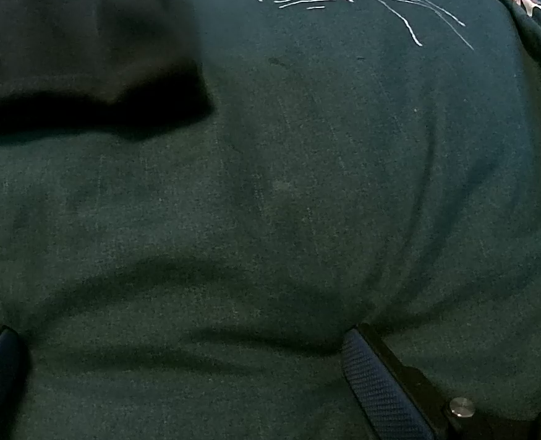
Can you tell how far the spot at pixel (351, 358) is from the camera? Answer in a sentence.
Measured from the camera, the spot at pixel (351, 358) is 100 mm away.
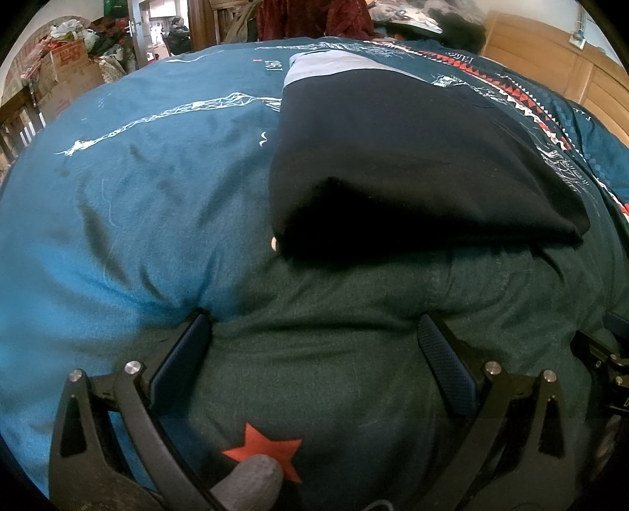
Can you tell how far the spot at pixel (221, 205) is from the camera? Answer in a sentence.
Measured from the camera, the spot at pixel (221, 205) is 120 mm away.
